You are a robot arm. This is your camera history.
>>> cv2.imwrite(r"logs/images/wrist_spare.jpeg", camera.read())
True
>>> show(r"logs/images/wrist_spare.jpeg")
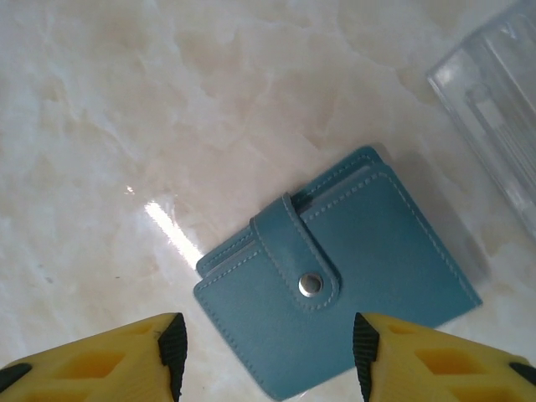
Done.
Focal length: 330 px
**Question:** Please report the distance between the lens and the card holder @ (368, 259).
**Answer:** 5.3 in

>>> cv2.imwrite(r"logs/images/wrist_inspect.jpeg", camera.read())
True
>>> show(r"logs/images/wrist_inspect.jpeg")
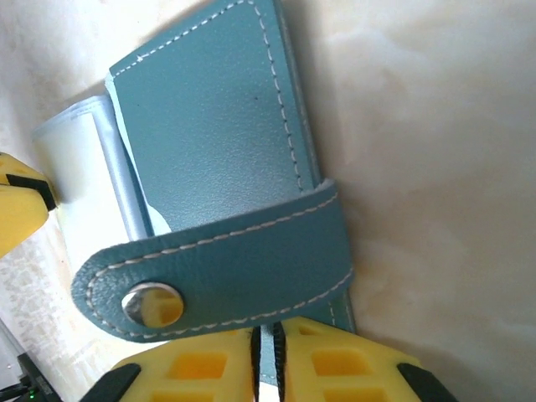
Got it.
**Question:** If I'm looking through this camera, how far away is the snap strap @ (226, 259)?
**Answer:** 2.2 in

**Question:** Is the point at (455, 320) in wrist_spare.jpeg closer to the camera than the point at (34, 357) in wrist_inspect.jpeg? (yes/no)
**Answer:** Yes

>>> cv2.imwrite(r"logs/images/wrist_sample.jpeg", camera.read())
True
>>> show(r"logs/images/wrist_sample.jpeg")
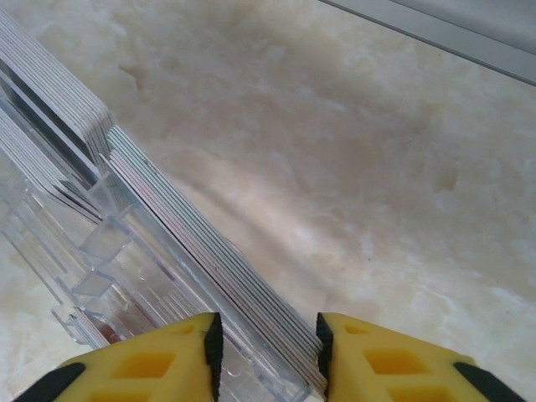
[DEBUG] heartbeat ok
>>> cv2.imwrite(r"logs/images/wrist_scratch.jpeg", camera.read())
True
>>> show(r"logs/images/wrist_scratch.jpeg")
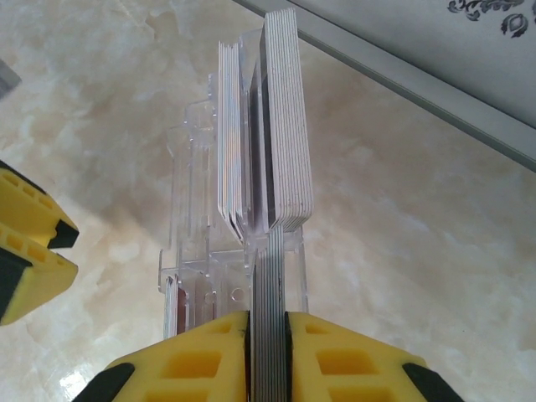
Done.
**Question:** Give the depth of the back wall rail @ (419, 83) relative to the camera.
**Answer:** 9.2 in

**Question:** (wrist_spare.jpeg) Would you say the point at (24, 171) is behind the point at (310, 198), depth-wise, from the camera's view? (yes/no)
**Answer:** Yes

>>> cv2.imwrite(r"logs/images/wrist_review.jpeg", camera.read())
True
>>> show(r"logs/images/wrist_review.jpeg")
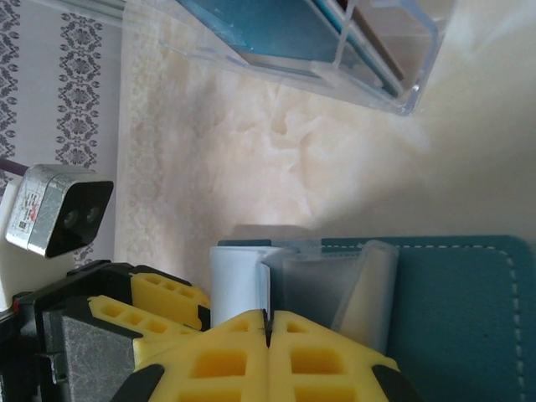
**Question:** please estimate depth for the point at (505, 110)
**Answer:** 2.9 in

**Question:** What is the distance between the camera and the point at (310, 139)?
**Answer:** 5.2 in

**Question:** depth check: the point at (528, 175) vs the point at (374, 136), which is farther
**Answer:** The point at (374, 136)

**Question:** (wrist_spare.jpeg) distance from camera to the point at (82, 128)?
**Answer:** 7.0 in

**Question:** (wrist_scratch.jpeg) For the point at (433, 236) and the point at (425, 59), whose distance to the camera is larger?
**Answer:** The point at (425, 59)

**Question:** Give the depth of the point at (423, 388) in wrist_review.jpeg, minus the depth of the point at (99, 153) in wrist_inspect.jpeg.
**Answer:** -1.2 in

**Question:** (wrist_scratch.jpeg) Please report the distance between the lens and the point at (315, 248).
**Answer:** 8.5 in

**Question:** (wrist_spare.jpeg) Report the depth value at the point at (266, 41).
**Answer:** 5.8 in

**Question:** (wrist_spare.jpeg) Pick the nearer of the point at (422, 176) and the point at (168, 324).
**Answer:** The point at (168, 324)

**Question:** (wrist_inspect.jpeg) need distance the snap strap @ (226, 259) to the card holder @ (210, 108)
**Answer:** 1.5 in

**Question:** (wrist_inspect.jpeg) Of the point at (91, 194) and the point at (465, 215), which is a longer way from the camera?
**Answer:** The point at (91, 194)

